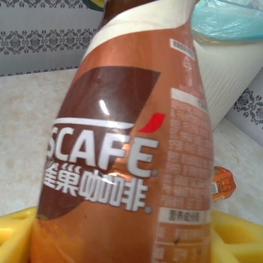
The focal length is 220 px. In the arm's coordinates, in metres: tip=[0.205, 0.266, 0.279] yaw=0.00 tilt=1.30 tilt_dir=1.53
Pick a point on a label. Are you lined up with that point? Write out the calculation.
Label: at (118, 165)
Where the gripper would land, going straight down: (108, 215)
Offset right in the picture ≈ -0.004 m
Offset up in the picture ≈ -0.009 m, ignoring height (the point only appears above the landing spot because of the viewpoint)
Picture right, in the arm's axes = (cos(yaw), sin(yaw)) = (cos(0.00), sin(0.00)) = (1.000, 0.000)
Picture up, in the arm's axes = (-sin(yaw), cos(yaw)) = (0.000, 1.000)
Move = offset right × picture right + offset up × picture up = -0.004 × (1.000, 0.000) + (-0.009) × (0.000, 1.000) = (-0.004, -0.009) m
Target = tip + move = (0.205, 0.266) + (-0.004, -0.009) = (0.201, 0.257) m
Distance to move = √((-0.004)² + (-0.009)²) = 0.010 m
Lined up (within 0.02 m)? 0.010 < 0.02, so yes
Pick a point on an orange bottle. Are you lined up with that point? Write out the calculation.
Orange bottle: at (222, 184)
Where the gripper would land, going straight down: (108, 215)
Offset right in the picture ≈ 0.241 m
Offset up in the picture ≈ 0.181 m
Picture right, in the arm's axes = (cos(yaw), sin(yaw)) = (cos(0.00), sin(0.00)) = (1.000, 0.000)
Picture up, in the arm's axes = (-sin(yaw), cos(yaw)) = (0.000, 1.000)
Move = offset right × picture right + offset up × picture up = 0.241 × (1.000, 0.000) + 0.181 × (0.000, 1.000) = (0.241, 0.181) m
Target = tip + move = (0.205, 0.266) + (0.241, 0.181) = (0.446, 0.447) m
Distance to move = √(0.241² + 0.181²) = 0.301 m
Lined up (within 0.02 m)? 0.301 ≥ 0.02, so no
